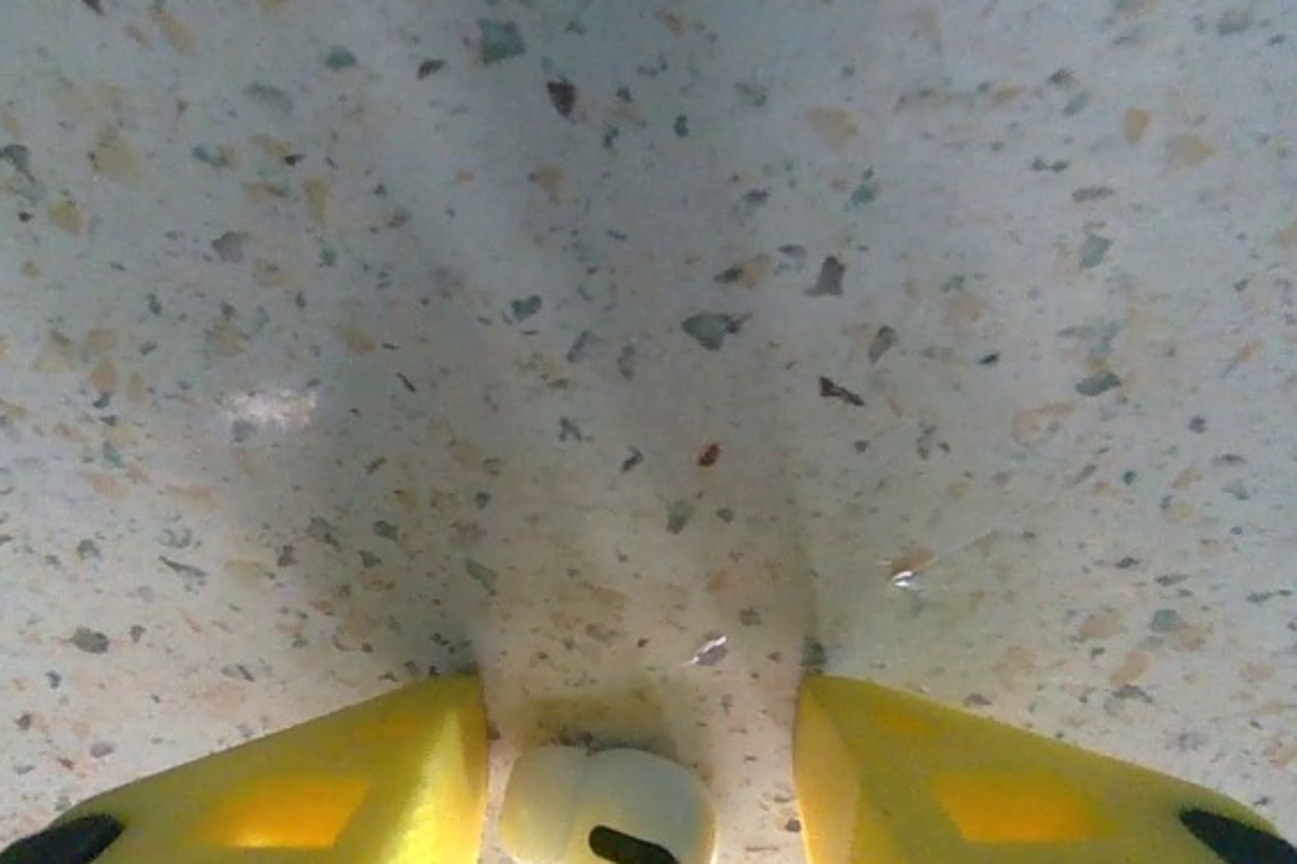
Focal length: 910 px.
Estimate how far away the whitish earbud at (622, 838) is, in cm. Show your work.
True size ≈ 2.2 cm
Edges: (503, 838), (715, 838)
Size in pixels = 715 - 503 = 212 px
Distance = focal length × true size / size in pixels = 910 × 2.2 / 212 = 9.4 cm
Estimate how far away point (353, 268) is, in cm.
7.1
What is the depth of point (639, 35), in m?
0.062
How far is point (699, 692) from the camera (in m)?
0.091
